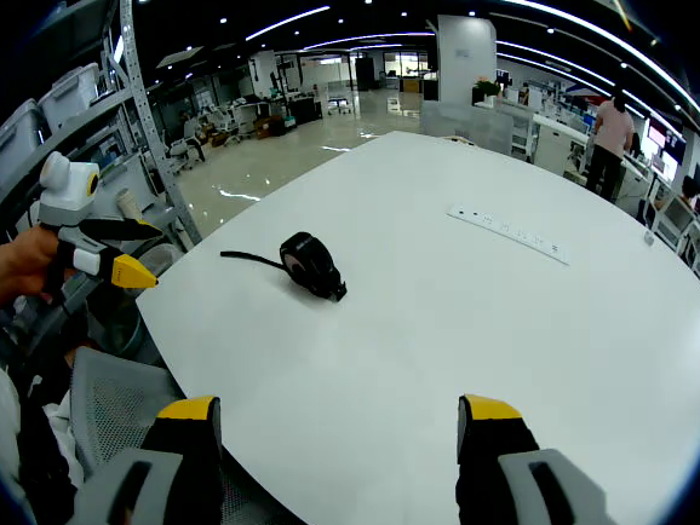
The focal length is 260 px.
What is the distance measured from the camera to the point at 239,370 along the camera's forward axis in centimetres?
30.4

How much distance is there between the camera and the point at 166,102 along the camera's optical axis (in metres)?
3.981

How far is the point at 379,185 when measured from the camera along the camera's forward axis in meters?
0.651

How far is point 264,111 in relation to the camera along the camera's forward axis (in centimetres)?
439.2

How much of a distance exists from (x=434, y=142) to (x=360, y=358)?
94.0cm

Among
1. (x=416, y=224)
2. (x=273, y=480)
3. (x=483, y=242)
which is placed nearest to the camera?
(x=273, y=480)

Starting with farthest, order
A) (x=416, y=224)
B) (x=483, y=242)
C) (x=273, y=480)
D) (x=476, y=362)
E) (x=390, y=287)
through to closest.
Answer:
(x=416, y=224) > (x=483, y=242) > (x=390, y=287) > (x=476, y=362) > (x=273, y=480)

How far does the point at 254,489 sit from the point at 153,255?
1513mm

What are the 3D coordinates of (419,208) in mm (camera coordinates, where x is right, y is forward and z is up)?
(157, 555, 122)

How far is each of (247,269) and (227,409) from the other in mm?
264

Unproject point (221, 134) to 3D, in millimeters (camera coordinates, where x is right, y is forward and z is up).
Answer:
(-2618, 4331, 2681)

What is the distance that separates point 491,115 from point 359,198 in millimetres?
854

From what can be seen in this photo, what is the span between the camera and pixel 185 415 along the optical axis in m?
0.077

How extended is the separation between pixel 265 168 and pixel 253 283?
305.1cm

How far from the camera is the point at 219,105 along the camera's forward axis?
14.513ft

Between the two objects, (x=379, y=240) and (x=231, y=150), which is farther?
(x=231, y=150)

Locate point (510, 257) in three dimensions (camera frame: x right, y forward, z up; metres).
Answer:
(0.307, 0.422, 0.015)

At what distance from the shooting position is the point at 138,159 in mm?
758

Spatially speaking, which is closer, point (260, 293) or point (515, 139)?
point (260, 293)

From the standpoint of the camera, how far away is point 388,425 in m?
0.243

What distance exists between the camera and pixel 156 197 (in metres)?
0.933

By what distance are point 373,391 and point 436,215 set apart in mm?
393

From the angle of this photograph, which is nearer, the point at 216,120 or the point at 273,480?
the point at 273,480
